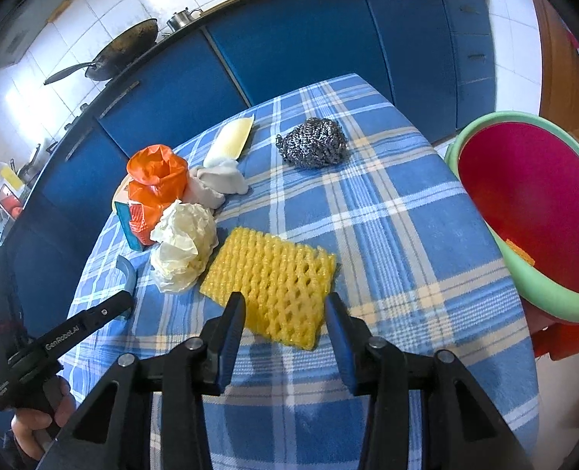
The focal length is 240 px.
Find the depth of the spot at (126, 287). Tell me briefly.
Somewhere near 0.20 m.

Find the depth of the spot at (383, 297). Tell me briefly.
Somewhere near 0.12 m.

Find the depth of the spot at (97, 165). Tell me briefly.
Somewhere near 0.52 m.

Find the depth of the spot at (382, 351). Tell me briefly.
Somewhere near 0.07 m.

Find the depth of the spot at (210, 141). Tell me briefly.
Somewhere near 0.35 m.

Find the depth of the spot at (482, 248). Tell me briefly.
Somewhere near 0.10 m.

